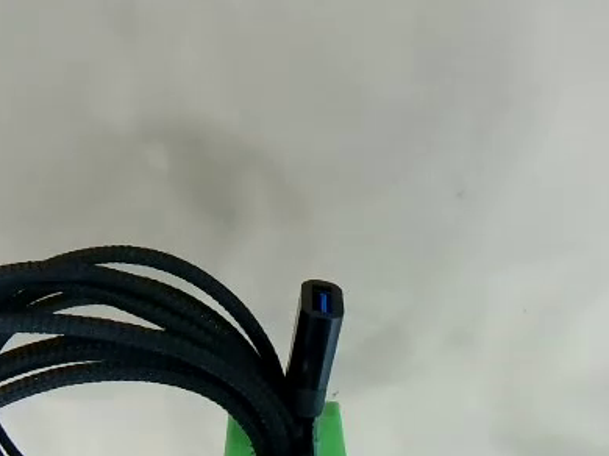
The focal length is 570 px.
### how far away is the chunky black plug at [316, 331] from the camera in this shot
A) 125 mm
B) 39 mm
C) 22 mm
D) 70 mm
A

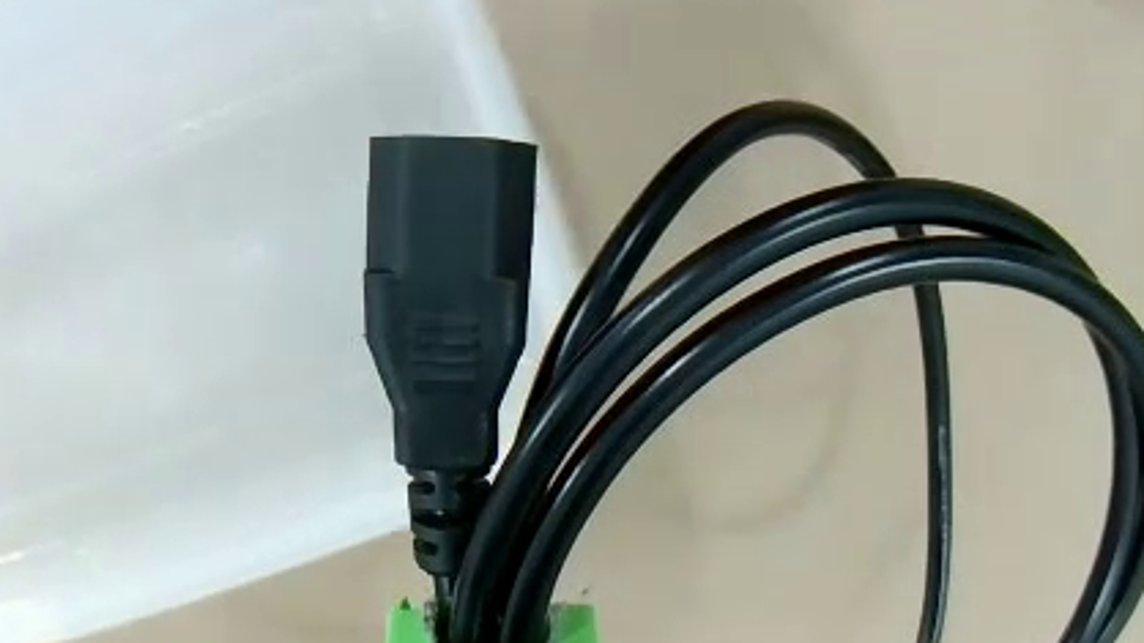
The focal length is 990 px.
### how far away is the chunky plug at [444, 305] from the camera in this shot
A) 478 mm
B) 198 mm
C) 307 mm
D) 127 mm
D

